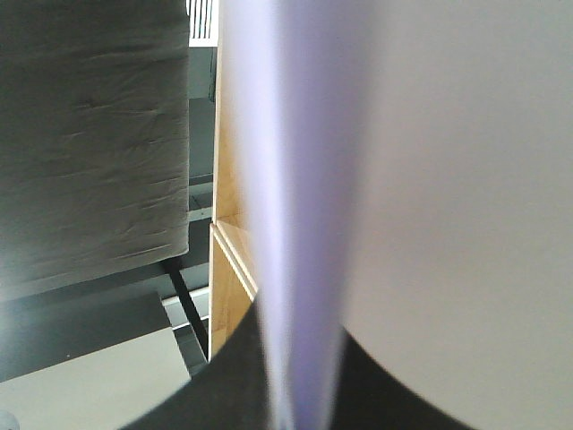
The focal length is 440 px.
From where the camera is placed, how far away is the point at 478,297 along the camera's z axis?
262 millimetres

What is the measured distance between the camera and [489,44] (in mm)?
214

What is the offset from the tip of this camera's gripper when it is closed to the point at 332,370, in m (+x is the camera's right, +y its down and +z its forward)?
(0.008, -0.001, -0.044)

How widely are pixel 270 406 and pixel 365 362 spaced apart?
0.02 m

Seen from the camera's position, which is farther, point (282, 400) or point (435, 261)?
point (435, 261)

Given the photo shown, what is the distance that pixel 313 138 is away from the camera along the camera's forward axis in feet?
0.49

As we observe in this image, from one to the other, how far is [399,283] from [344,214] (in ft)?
0.26

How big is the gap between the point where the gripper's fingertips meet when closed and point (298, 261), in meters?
0.04

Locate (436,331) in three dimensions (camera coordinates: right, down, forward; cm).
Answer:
(10.2, 8.9, 30.5)

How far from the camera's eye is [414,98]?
0.855 feet

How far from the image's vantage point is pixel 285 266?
19.7 cm

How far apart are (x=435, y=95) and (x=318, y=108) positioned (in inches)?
4.71

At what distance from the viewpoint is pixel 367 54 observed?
0.24m

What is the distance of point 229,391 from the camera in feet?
0.23

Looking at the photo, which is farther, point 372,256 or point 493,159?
point 372,256

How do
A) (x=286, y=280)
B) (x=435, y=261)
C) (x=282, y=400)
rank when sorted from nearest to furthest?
(x=282, y=400) → (x=286, y=280) → (x=435, y=261)

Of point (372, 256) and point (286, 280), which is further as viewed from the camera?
point (372, 256)

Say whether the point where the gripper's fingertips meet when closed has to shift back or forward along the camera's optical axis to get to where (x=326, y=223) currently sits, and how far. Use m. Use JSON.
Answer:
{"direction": "forward", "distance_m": 0.043}

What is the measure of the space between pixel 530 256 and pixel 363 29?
145mm

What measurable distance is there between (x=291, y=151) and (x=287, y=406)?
0.08 meters

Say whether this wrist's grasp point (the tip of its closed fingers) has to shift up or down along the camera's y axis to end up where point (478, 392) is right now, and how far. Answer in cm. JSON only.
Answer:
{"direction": "down", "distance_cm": 9.0}

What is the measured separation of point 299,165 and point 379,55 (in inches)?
5.54

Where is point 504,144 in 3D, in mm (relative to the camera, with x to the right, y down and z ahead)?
(108, -28, 221)

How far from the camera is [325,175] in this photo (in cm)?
15.8

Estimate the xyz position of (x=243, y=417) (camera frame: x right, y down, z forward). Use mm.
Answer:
(-6, 30, 62)

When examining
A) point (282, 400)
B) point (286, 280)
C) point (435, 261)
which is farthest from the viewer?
point (435, 261)

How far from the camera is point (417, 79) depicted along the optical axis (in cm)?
25.5
